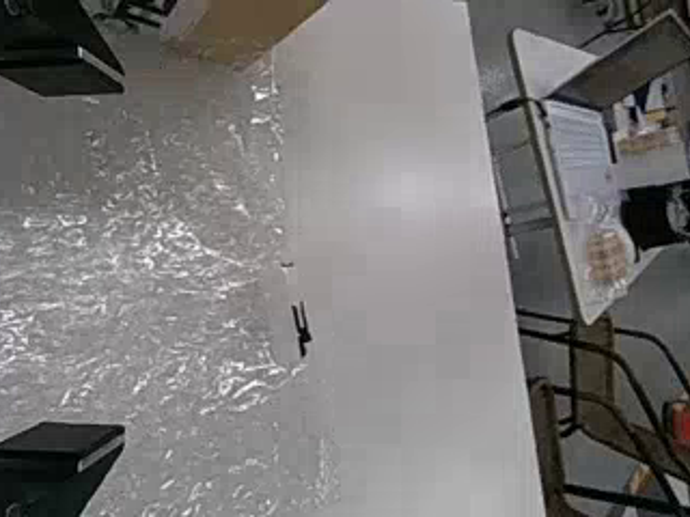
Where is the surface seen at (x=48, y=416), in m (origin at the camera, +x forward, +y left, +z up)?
(0.170, 0.108, -0.058)

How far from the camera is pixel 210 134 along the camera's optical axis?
22.9cm

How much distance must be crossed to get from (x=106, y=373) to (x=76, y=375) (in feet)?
0.035

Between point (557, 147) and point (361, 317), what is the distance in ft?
2.541

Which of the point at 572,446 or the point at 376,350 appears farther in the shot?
the point at 572,446

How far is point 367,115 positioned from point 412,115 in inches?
2.39

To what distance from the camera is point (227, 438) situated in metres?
0.216

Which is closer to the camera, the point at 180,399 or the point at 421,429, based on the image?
the point at 180,399

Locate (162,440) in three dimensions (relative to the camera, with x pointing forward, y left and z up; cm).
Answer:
(19.7, 7.7, -7.7)

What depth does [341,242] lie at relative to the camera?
0.302 meters

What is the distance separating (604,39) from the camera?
413.3 cm

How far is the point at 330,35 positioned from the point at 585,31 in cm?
423.7

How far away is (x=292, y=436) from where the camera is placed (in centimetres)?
24.1

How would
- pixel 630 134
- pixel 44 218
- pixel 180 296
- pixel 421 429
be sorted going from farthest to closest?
pixel 630 134, pixel 421 429, pixel 180 296, pixel 44 218

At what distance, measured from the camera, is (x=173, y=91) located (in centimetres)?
22.3

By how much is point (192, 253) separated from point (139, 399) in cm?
6.7

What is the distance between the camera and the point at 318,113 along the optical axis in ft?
0.995

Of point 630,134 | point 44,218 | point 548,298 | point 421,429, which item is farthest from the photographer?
point 548,298

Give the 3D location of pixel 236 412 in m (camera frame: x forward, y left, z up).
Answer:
(0.221, 0.051, -0.073)

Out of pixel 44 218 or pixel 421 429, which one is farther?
pixel 421 429

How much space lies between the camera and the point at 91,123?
0.644ft

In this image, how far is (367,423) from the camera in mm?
297

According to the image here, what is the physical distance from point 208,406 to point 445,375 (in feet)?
0.691
